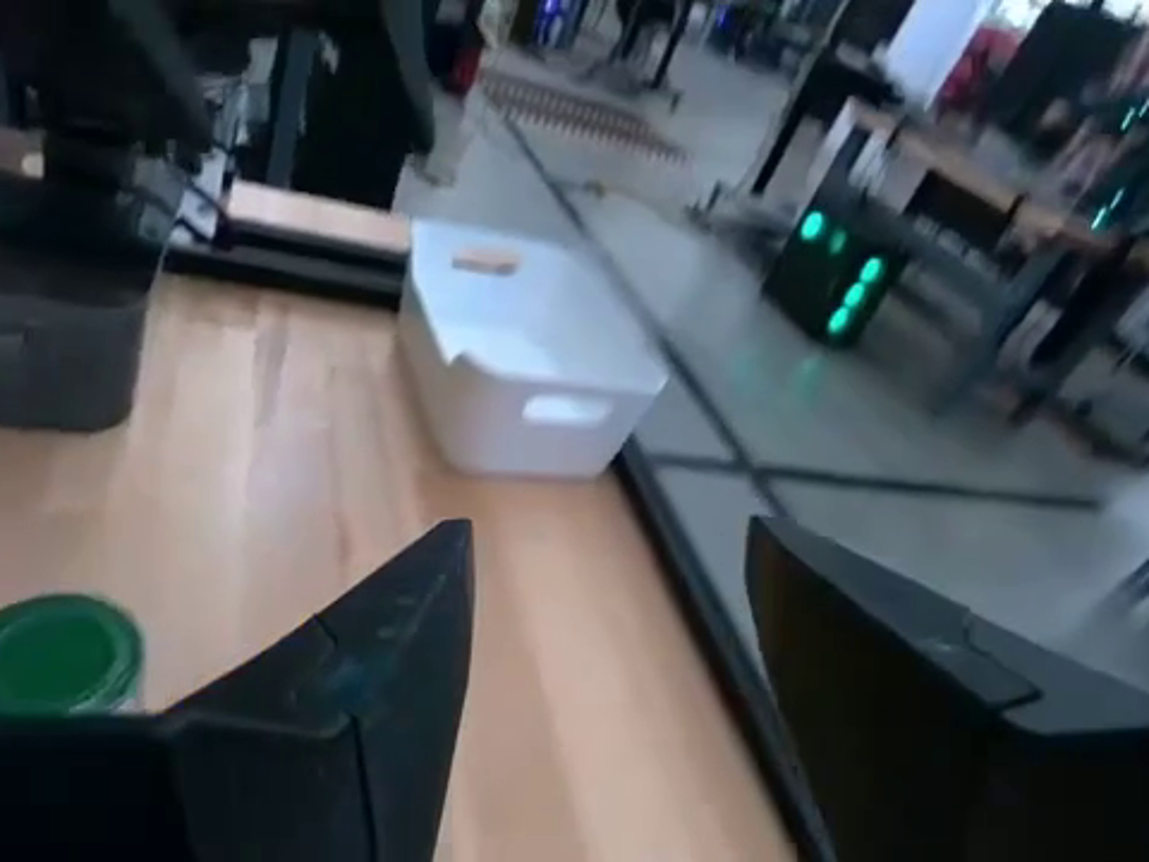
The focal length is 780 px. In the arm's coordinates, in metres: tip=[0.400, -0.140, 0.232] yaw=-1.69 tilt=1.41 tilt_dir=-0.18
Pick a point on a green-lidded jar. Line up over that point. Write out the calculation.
Green-lidded jar: at (46, 657)
Where the gripper would land: below the picture
Offset right in the picture ≈ -0.100 m
Offset up in the picture ≈ 0.059 m
Picture right, in the arm's axes = (cos(yaw), sin(yaw)) = (cos(-1.69), sin(-1.69)) = (-0.119, -0.993)
Picture up, in the arm's axes = (-sin(yaw), cos(yaw)) = (0.993, -0.119)
Move = offset right × picture right + offset up × picture up = -0.100 × (-0.119, -0.993) + 0.059 × (0.993, -0.119) = (0.070, 0.092) m
Goal = tip + move = (0.400, -0.140) + (0.070, 0.092) = (0.470, -0.048) m
Distance to move = √(0.070² + 0.092²) = 0.116 m
Already lined up (within 0.02 m)? 0.116 ≥ 0.02, so no
